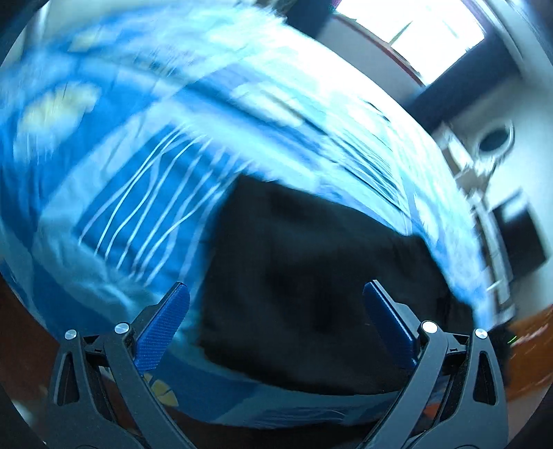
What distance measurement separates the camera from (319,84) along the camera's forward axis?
48.7cm

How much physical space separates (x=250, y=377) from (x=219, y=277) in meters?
0.08

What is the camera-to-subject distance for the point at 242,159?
0.721 ft

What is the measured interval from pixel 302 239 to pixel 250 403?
0.474ft

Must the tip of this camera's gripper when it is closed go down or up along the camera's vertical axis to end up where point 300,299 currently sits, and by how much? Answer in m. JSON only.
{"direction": "down", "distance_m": 0.023}

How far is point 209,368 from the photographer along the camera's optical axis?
0.12 metres

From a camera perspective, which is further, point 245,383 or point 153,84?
point 153,84

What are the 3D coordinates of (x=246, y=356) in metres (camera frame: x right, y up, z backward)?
(-0.020, -0.088, -0.120)

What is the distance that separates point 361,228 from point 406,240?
11.9cm

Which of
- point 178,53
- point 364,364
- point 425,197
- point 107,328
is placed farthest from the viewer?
point 425,197

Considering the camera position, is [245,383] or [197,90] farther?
[197,90]

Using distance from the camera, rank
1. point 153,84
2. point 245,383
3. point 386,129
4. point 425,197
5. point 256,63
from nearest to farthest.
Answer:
point 245,383, point 153,84, point 256,63, point 425,197, point 386,129

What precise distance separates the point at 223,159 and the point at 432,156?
1.19 metres

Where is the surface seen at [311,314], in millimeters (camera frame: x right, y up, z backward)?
(27, -70, -153)

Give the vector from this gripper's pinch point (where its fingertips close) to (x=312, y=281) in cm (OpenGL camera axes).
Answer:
(2.9, -1.1, -3.2)

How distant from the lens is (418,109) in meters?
2.19

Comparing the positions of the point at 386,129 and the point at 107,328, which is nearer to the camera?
the point at 107,328

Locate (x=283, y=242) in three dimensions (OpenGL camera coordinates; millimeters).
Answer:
(5, -15, -167)

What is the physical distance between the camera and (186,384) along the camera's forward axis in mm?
107

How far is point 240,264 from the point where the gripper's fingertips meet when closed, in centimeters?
3.1

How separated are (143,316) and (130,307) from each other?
0.197 feet

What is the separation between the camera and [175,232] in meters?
0.15

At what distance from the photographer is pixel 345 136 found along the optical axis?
374mm

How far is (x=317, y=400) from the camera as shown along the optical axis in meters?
0.14

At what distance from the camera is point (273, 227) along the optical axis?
0.17m

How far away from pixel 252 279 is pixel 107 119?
226 mm

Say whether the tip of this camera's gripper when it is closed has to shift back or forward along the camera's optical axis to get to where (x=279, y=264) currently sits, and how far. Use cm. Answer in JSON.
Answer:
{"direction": "forward", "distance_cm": 2.8}
